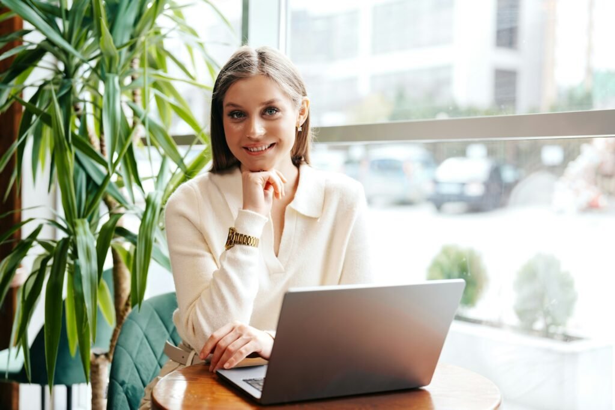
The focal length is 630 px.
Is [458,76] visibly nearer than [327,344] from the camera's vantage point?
No

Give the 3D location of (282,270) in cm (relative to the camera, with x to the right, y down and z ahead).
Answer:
(-6, 17, 158)

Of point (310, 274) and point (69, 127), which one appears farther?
point (69, 127)

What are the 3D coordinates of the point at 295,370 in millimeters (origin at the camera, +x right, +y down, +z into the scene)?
(-19, 265, 1008)

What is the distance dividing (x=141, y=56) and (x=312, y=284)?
107 centimetres

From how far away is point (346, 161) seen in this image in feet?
7.44

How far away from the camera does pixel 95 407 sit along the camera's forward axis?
222cm

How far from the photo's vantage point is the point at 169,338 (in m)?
1.90

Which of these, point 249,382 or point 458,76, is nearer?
point 249,382

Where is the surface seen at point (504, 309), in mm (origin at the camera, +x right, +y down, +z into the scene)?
(566, 302, 1803)

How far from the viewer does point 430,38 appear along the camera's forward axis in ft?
6.69

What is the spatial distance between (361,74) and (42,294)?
226 cm

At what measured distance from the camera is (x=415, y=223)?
210 centimetres

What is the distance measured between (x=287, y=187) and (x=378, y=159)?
21.9 inches

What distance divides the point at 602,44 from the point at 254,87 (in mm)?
888

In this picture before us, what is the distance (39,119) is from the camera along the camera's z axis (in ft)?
6.49

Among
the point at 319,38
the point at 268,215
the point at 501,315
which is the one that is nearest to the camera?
the point at 268,215

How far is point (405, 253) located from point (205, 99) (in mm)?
1103

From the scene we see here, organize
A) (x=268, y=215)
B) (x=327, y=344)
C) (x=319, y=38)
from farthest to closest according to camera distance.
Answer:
(x=319, y=38)
(x=268, y=215)
(x=327, y=344)

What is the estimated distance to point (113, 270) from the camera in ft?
7.39

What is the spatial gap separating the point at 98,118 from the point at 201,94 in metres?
0.70

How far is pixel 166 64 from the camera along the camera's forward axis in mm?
2322

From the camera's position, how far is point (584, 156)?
62.8 inches
